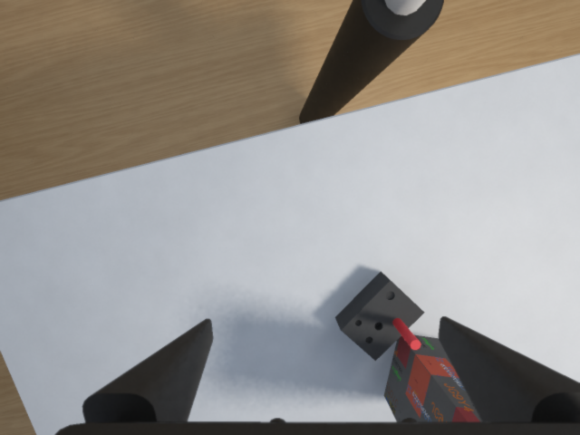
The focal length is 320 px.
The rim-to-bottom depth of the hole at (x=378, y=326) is 10 millimeters.
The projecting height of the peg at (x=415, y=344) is 48 millimeters.
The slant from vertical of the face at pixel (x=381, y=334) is 89 deg.
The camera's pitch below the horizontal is 81 deg.
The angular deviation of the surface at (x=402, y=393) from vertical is 0 deg.
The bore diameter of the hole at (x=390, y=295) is 11 millimeters.
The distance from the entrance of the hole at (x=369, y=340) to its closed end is 5 millimeters.
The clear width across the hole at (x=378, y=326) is 10 millimeters.
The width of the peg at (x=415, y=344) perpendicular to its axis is 11 millimeters.
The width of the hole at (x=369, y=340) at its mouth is 9 millimeters.
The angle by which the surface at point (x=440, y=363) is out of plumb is 0 deg.
